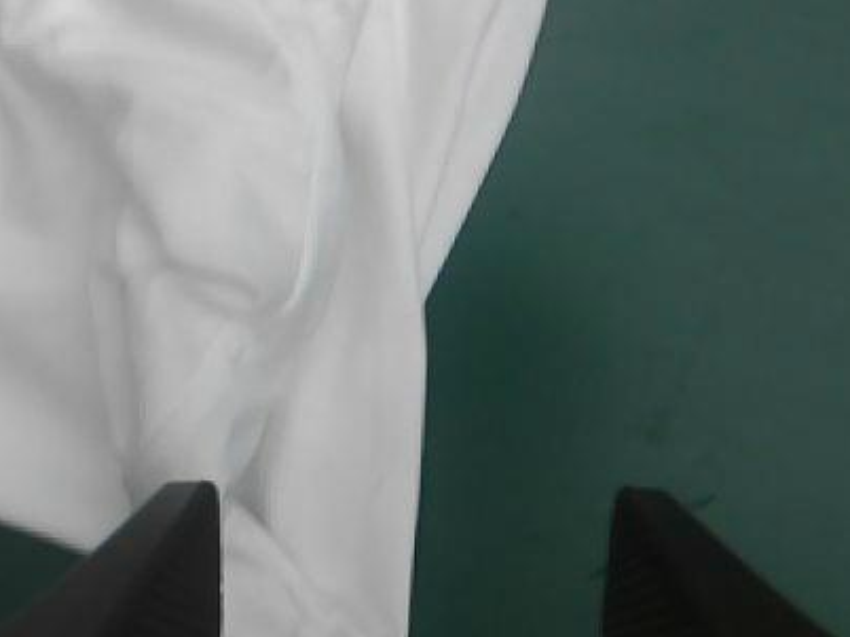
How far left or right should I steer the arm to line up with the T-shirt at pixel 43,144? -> left by 4 inches
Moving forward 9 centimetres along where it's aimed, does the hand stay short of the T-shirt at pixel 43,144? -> yes
